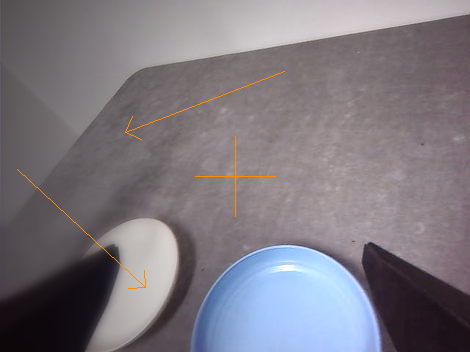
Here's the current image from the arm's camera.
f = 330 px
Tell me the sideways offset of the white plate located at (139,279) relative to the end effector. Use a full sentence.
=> Lining my fingers up with the white plate located at (139,279) takes a sideways move of 14.8 centimetres to the left.
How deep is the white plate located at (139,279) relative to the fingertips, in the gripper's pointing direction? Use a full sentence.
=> Along where the gripper points, the separation between its tips and the white plate located at (139,279) is 29.4 centimetres.
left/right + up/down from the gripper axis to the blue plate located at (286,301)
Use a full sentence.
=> The planar move that aligns the end effector with the blue plate located at (286,301) is 5.2 centimetres to the right and 20.3 centimetres down.
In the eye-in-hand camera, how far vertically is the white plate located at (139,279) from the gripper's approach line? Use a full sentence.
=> In the end effector frame, the vertical misalignment between the approach axis and the white plate located at (139,279) is 24.7 centimetres down.
